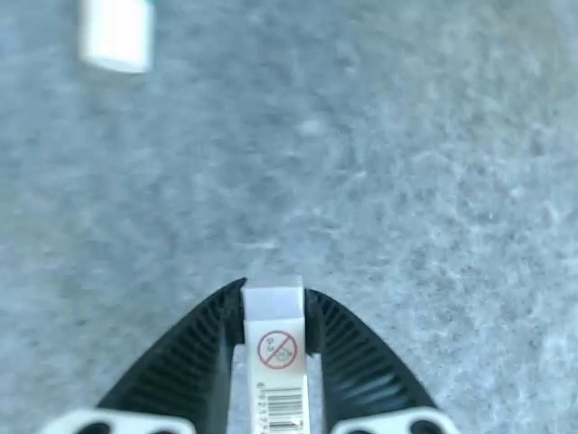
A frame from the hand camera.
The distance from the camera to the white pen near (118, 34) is 13.2 cm.
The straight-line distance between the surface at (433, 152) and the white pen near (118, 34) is 12.0 cm.
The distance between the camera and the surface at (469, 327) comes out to 16.9 cm.
